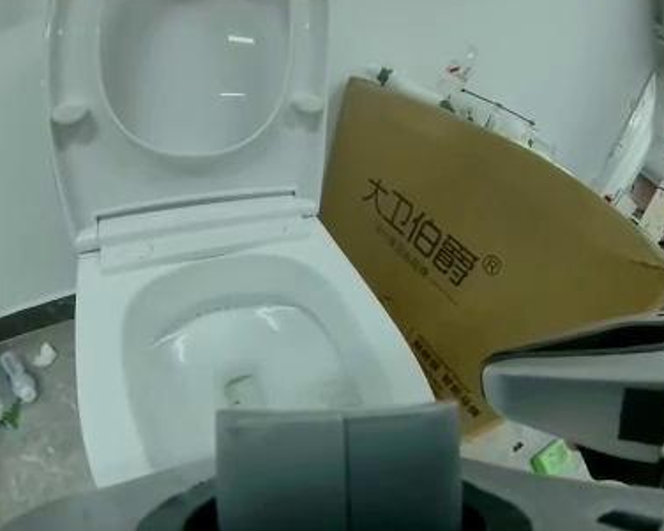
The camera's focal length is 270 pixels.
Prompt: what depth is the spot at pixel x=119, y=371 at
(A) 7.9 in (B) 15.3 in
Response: A

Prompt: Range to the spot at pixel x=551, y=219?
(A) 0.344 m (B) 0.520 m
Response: A

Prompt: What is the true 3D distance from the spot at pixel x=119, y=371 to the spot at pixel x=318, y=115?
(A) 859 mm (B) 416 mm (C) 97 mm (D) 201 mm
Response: B

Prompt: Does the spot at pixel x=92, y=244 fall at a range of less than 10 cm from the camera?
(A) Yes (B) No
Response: B

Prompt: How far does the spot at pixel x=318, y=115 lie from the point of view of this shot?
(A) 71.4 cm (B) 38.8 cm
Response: B

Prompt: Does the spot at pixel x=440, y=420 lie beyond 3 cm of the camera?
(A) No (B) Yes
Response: B

